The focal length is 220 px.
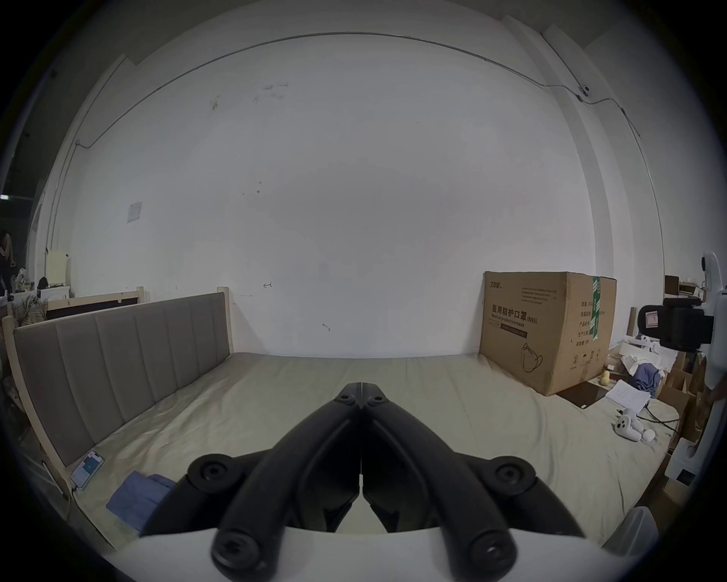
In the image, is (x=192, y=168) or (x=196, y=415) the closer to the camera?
(x=196, y=415)

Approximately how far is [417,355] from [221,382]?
1.021 meters

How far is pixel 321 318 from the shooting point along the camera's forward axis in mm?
1149

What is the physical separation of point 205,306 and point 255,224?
531 millimetres

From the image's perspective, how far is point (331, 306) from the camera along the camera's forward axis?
3.768 feet

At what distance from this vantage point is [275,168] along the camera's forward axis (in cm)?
107.3

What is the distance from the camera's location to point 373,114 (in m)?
1.065

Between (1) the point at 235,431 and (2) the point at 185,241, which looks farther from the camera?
(2) the point at 185,241

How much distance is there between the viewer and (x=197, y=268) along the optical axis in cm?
108.9

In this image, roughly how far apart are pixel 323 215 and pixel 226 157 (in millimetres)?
828

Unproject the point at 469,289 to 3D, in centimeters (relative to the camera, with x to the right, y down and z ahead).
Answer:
(62.4, -1.6, 117.6)

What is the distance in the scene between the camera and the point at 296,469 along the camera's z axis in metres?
0.047

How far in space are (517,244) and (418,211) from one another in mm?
719

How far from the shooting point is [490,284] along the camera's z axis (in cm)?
111.9

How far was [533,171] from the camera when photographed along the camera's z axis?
1108mm

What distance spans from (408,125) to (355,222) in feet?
2.450

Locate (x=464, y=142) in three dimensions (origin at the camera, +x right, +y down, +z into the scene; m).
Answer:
(0.661, -0.982, 1.090)

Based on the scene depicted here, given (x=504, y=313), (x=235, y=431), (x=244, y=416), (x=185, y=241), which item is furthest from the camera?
(x=185, y=241)

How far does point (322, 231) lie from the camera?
1.118 metres

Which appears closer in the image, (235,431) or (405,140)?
(235,431)

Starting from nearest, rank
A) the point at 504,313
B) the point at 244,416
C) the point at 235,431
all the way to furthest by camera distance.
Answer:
the point at 235,431
the point at 244,416
the point at 504,313

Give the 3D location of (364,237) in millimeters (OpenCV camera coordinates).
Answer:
(1, -294, 1129)

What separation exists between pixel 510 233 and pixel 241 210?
167.3cm
